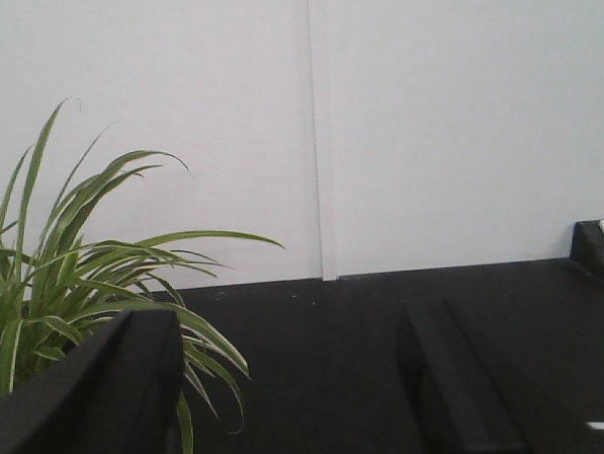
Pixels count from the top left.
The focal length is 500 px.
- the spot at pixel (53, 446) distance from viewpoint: 7.1 cm
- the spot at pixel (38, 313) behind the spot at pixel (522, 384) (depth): 36.8 cm
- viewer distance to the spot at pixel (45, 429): 7.0 cm
